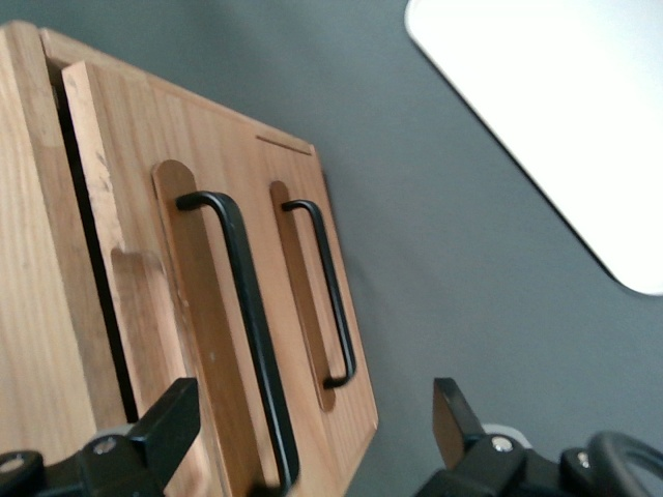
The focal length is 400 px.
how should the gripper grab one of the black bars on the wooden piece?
close the fingers around the middle of the bar
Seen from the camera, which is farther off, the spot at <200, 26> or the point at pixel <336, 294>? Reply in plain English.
Looking at the spot at <200, 26> and the point at pixel <336, 294>, the one further back is the spot at <200, 26>.
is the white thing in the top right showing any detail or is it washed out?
it's pretty much washed out, with almost no detail visible on its bright surface.
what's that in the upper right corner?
it's a flat white panel with a rounded corner.
